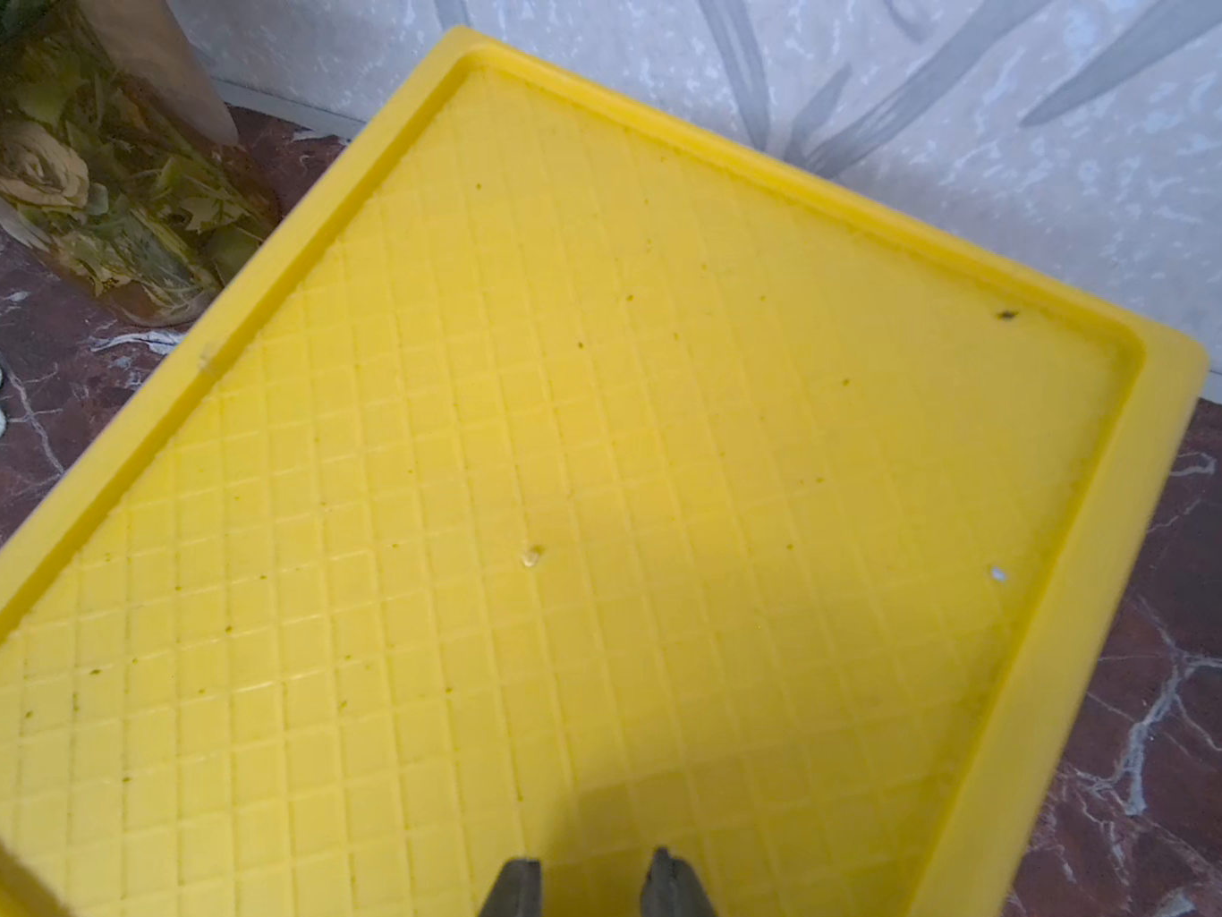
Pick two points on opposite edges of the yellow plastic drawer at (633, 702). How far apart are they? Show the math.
Real size ≈ 18.8 cm
Opposite edges: (74, 467), (1016, 863)
Apparent size = √((1016 − 74)² + (863 − 467)²) = 1022 px
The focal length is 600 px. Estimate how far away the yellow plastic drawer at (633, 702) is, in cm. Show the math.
Depth = focal length × real size / apparent size = 600 × 18.8 / 1022 = 11.0 cm
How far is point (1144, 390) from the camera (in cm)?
11.3
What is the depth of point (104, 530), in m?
0.125
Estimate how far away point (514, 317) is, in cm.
13.5
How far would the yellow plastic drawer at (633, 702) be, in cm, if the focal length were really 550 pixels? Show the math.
Depth = focal length × real size / apparent size = 550 × 18.8 / 1022 = 10.1 cm
